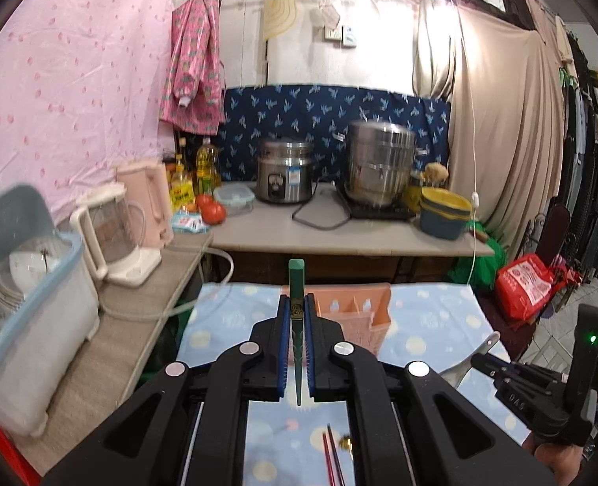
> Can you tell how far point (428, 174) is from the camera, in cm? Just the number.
95.8
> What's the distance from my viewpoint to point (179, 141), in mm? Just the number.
899
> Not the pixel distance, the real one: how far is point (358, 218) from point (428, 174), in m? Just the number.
0.419
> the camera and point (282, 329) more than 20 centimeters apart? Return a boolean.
false
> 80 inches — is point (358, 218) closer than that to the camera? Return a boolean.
true
